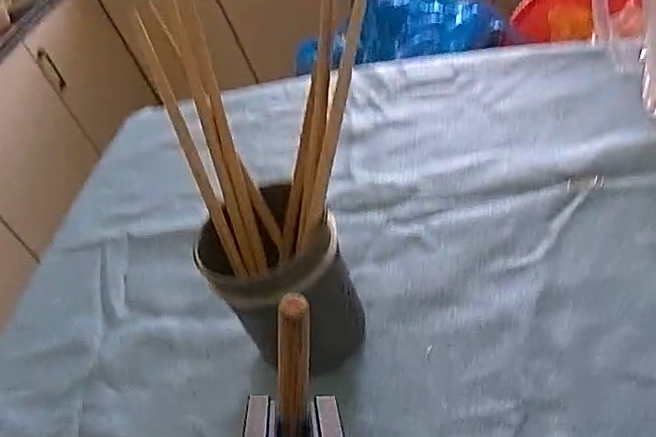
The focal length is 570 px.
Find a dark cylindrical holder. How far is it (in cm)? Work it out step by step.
Position in the image: (315, 273)
Edge pixels: (231, 308), (347, 269)
Size in pixels = √((347 - 231)² + (308 - 269)²) = 122 px
Real size ≈ 7.0 cm
Depth = focal length · real size / size in pixels = 570 · 7.0 / 122 = 32.7 cm
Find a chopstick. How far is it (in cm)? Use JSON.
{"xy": [233, 257], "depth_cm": 34.6}
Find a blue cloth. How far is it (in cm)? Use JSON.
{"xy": [572, 273], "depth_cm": 34.1}
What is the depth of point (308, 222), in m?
0.32
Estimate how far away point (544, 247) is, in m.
0.36
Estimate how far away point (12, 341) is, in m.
0.50
